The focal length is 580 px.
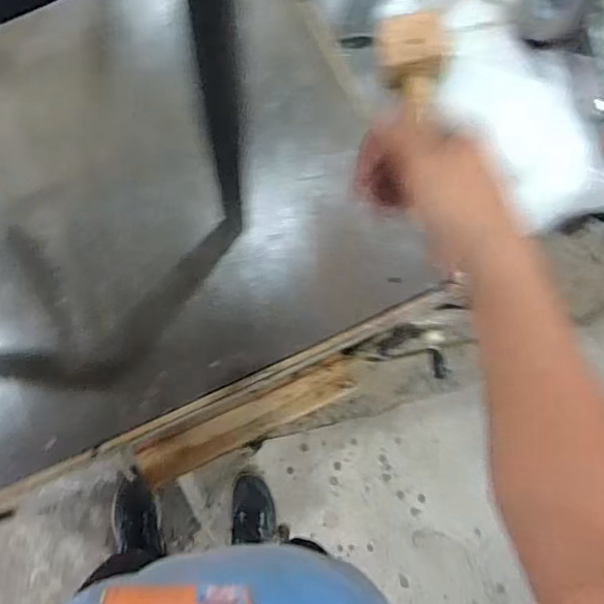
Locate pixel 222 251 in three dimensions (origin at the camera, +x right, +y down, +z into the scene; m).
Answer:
(-0.096, -0.057, 0.683)

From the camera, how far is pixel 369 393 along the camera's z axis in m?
1.424

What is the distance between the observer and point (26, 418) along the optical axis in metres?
0.605

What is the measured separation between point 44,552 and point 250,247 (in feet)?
3.022

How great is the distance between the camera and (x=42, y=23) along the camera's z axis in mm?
699

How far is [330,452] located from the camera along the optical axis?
132.7cm

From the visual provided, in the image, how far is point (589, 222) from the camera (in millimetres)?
1522

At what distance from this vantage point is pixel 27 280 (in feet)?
2.136

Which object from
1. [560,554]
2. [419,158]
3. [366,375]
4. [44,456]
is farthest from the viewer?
[366,375]

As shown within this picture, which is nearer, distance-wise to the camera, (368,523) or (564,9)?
(564,9)

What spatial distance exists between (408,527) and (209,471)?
1.521 ft

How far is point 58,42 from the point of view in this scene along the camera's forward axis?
2.300 ft

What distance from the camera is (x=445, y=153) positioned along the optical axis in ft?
1.297

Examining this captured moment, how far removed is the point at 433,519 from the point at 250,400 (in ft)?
2.044

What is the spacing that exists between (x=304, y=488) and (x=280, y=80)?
35.01 inches

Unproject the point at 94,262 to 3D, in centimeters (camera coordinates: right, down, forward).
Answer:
(-24.5, -4.5, 66.3)

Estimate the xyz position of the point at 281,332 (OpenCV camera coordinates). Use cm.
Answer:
(-2.7, 3.8, 67.6)

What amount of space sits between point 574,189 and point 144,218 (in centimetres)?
53.7

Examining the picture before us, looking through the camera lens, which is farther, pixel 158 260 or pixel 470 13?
pixel 470 13

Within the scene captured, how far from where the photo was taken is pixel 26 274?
0.653 metres

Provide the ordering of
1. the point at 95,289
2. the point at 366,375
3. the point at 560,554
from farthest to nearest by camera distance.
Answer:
1. the point at 366,375
2. the point at 95,289
3. the point at 560,554

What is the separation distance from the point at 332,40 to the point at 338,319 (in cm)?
35.8

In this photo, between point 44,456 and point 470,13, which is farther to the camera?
point 470,13
